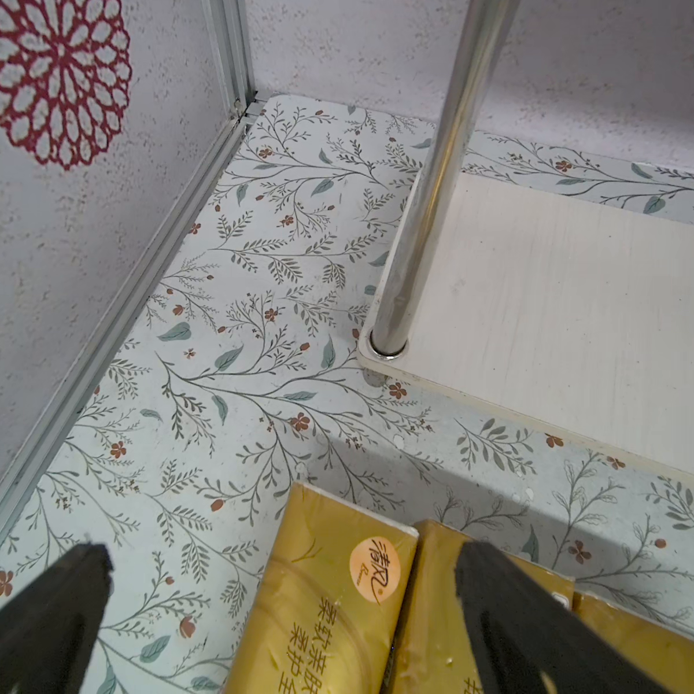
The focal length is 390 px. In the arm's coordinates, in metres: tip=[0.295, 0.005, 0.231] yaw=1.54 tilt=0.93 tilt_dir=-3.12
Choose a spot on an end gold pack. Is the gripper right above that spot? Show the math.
End gold pack: pixel (322, 600)
Spot straight below the gripper: (310, 556)
Offset right in the image: about 0.007 m
Offset up in the image: about -0.020 m
Image right, in the arm's axes = (cos(yaw), sin(yaw)) = (cos(1.54), sin(1.54)) = (0.031, 1.000)
Image up, in the arm's axes = (-sin(yaw), cos(yaw)) = (-1.000, 0.031)
Move = offset right * image right + offset up * image up = 0.007 * (0.031, 1.000) + (-0.020) * (-1.000, 0.031) = (0.020, 0.006) m
Target = tip + move = (0.295, 0.005) + (0.020, 0.006) = (0.315, 0.011) m
Length of the move = sqrt(0.020^2 + 0.006^2) = 0.021 m
Lined up (within 0.02 m)? 0.021 >= 0.02, so no
